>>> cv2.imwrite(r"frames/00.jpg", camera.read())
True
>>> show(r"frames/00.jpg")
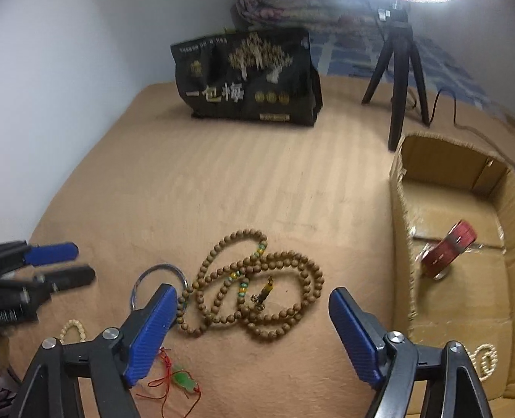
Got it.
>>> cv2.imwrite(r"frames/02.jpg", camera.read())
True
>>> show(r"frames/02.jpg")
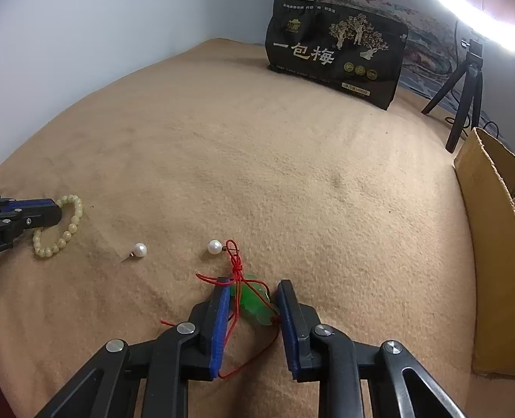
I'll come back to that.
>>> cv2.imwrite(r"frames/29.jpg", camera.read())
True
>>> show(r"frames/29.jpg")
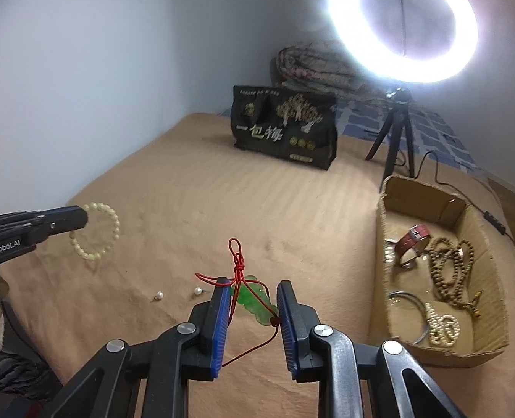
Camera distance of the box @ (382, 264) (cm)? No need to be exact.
21
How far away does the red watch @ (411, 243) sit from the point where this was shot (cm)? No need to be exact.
23
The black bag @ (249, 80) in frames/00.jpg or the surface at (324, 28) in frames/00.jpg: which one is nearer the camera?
black bag @ (249, 80) in frames/00.jpg
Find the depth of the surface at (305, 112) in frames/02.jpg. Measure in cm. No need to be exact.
26
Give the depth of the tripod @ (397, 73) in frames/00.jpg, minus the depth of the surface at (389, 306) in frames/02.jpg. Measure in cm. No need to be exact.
11
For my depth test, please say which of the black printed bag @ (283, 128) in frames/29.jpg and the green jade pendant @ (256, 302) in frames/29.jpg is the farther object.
black printed bag
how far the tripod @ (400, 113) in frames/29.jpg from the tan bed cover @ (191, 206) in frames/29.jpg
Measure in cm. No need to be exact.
41
